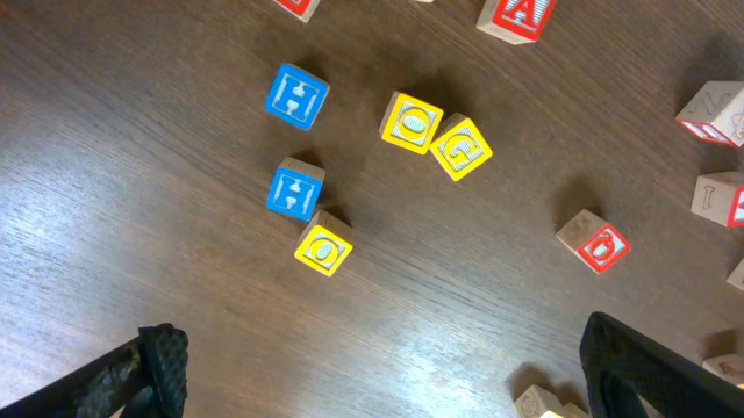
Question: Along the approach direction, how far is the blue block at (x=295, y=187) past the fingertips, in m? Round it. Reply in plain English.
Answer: Ignoring sideways offset, the blue block at (x=295, y=187) is ahead of the fingertips along the tool axis by 0.15 metres.

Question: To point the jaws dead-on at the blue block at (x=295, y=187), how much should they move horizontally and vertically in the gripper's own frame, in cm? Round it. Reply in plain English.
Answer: The sideways and vertical offset from the gripper's axis to the blue block at (x=295, y=187) is 5 centimetres left and 2 centimetres down.

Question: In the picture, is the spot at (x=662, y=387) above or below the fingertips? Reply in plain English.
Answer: In the picture, the spot at (x=662, y=387) is below the fingertips.

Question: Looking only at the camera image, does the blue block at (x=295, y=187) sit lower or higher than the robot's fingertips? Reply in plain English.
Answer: The blue block at (x=295, y=187) is higher in the camera image.

